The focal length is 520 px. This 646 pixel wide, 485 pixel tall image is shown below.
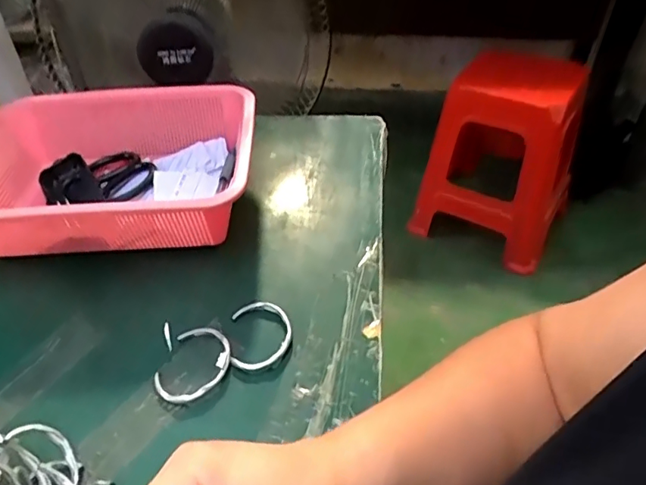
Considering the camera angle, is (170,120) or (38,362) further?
(170,120)

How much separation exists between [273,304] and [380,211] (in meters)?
0.16

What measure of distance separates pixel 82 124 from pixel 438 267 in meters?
1.12

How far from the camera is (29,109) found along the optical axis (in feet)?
1.88

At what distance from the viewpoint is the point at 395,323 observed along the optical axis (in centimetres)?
121.1

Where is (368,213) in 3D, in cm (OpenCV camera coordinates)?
(4.8, -3.1, 55.2)

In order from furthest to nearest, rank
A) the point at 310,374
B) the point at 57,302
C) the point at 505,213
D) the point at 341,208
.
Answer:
the point at 505,213
the point at 341,208
the point at 57,302
the point at 310,374

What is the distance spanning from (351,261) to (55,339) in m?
0.27

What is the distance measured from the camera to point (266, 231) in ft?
1.71

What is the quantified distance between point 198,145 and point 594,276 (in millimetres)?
1186

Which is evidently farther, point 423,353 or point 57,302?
point 423,353

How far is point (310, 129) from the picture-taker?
2.157ft

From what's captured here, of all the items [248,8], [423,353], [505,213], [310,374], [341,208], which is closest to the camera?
[310,374]

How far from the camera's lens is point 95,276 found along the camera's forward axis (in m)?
0.50

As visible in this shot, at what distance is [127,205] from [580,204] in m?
1.64

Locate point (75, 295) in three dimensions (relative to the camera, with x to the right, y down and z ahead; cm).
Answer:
(-23.1, 5.0, 47.9)

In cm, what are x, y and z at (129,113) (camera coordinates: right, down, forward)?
(-22.3, -14.9, 59.3)

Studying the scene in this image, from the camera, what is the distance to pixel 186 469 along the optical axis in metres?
0.20

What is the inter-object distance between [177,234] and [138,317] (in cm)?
8.5

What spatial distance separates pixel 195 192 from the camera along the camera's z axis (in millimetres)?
543

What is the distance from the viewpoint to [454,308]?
131.6 centimetres

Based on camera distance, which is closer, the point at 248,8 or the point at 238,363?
the point at 238,363

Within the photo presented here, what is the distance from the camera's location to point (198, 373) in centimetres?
41.1
